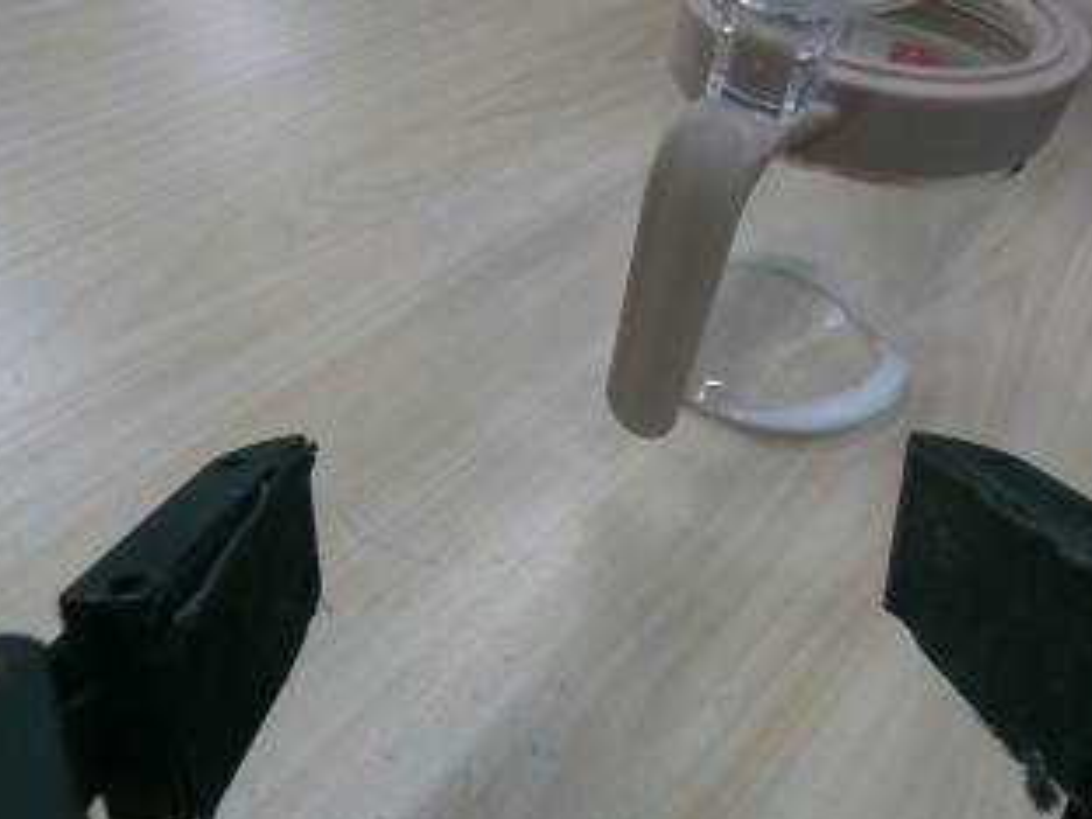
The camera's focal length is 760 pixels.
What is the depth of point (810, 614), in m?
0.17
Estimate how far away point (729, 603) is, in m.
0.17
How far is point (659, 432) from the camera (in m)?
0.16
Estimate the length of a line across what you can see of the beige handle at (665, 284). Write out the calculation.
Physical size ≈ 6.1 cm
Opposite edges: (610, 387), (758, 113)
Size in the image = √((758 - 610)² + (387 - 113)²) = 311 px
